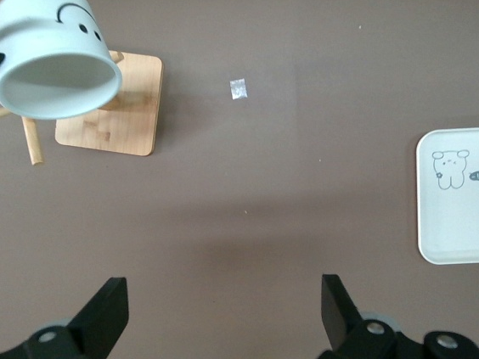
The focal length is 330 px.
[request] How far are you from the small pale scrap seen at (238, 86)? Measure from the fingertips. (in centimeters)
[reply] 41 cm.
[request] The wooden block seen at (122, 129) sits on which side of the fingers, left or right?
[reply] Left.
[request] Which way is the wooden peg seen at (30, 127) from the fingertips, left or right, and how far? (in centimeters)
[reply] Left by 19 cm.
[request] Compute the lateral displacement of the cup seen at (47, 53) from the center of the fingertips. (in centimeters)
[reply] Left by 13 cm.
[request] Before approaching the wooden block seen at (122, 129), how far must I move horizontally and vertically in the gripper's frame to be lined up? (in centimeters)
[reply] Left by 19 cm and up by 8 cm.
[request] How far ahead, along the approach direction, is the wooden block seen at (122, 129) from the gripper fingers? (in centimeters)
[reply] 38 cm.
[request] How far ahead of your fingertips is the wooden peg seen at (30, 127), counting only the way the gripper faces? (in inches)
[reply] 6 in.
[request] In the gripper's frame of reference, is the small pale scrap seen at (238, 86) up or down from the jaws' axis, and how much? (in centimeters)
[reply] Up by 15 cm.
